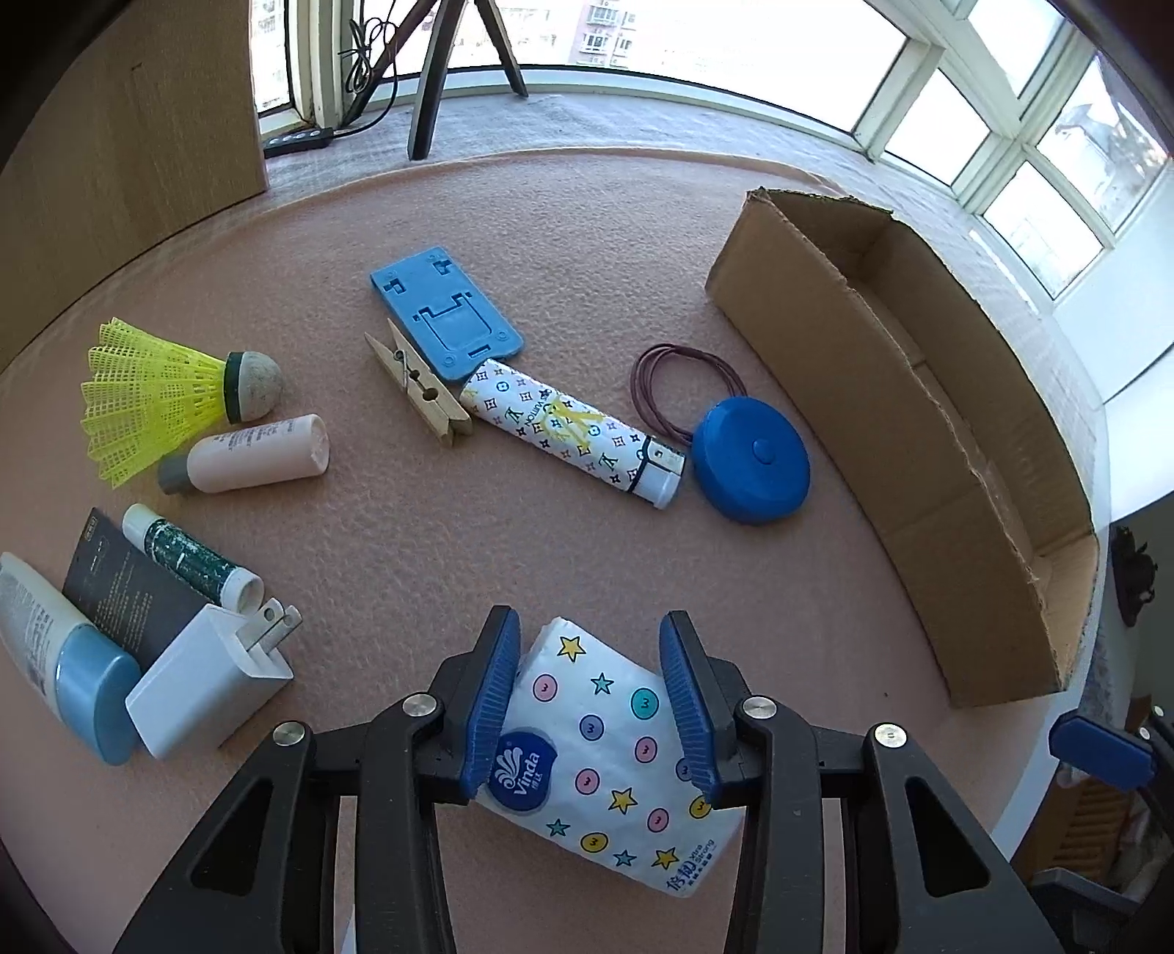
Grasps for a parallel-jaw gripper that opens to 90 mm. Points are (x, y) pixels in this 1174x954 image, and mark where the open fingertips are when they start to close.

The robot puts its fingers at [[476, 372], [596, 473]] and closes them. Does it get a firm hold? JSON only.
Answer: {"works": false, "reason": "finger_hits_object"}

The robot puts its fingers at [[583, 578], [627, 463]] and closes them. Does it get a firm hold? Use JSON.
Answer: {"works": false, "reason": "finger_hits_object"}

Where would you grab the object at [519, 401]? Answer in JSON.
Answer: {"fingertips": [[455, 485], [531, 363]]}

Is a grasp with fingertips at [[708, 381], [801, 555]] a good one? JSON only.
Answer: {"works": true}

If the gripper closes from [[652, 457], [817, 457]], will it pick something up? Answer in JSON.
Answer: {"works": false, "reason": "blocked"}

